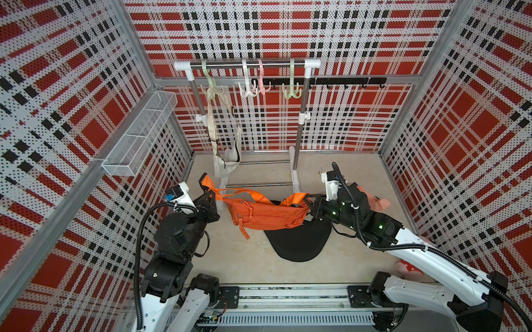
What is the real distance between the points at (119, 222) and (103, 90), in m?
0.453
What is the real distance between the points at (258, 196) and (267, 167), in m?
0.426
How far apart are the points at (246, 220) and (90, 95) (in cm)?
61.1
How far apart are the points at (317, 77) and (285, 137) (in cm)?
42.0
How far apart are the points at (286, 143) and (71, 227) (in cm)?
99.0
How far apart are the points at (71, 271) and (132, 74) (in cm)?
70.0
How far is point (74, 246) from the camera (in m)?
0.566
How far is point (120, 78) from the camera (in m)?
0.737
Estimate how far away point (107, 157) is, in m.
0.633
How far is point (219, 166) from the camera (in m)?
0.897
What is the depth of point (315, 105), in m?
1.047
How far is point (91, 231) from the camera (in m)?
0.614
